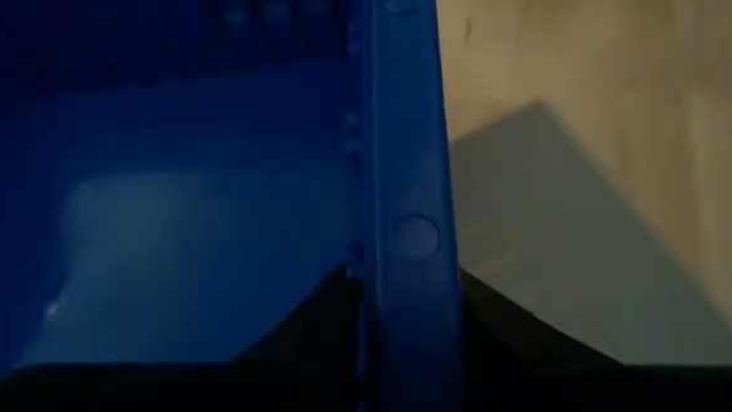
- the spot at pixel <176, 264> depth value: 19.0 centimeters
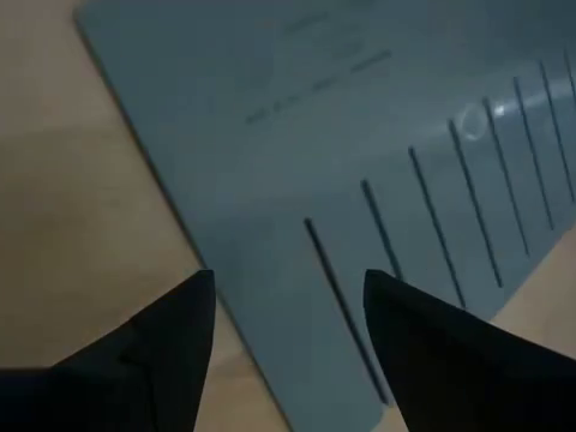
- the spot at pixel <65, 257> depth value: 11.1 centimeters
